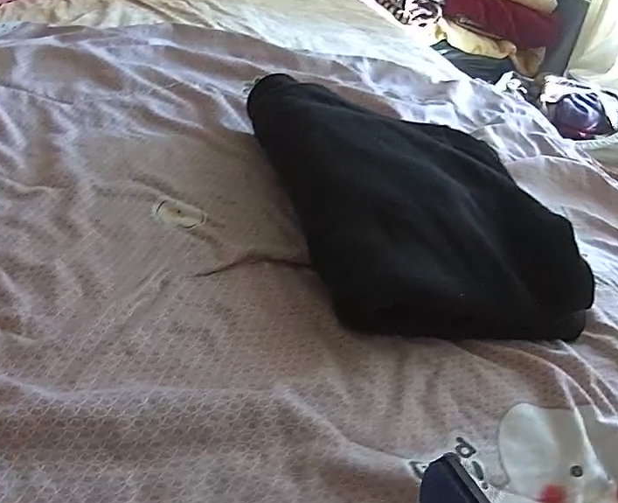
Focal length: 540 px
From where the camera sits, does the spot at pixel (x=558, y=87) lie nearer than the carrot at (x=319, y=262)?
There isn't a carrot in this view.
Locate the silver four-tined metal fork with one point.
This image doesn't seem to have a silver four-tined metal fork in it.
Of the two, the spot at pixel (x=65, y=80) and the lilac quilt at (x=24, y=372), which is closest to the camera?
the lilac quilt at (x=24, y=372)
